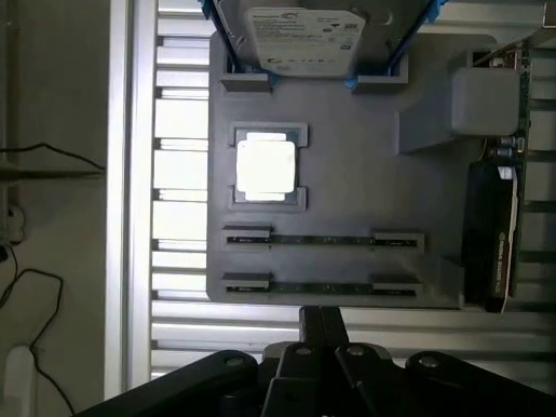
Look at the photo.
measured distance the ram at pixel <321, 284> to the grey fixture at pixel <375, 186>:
0.08 m
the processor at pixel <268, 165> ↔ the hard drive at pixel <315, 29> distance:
0.11 m
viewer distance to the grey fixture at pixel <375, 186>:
0.32 m
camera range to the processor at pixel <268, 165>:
0.31 m
